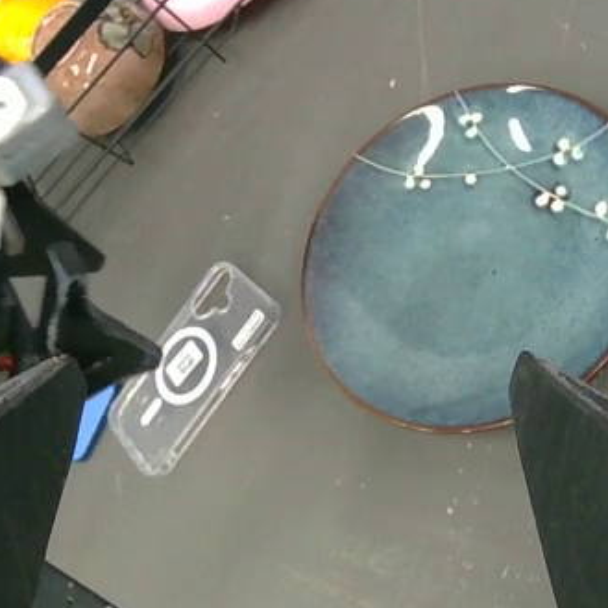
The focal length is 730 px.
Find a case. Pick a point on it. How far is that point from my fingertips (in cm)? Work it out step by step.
Where the fingertips would meet: pixel (295, 373), depth ≈ 14.9 cm
Case: pixel (226, 322), depth ≈ 52.4 cm
Forward = object depth − fingertip depth = 52.4 − 14.9 = 37.5 cm
Right of the fingertips ≈ -5.9 cm
Down from the fingertips ≈ 1.4 cm
Distance = √(forward² + right² + down²) = √(37.5² + (-5.9)² + 1.4²) = 38.0 cm
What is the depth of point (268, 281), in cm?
51.7
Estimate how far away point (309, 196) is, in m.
0.53
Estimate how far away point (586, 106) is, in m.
0.40
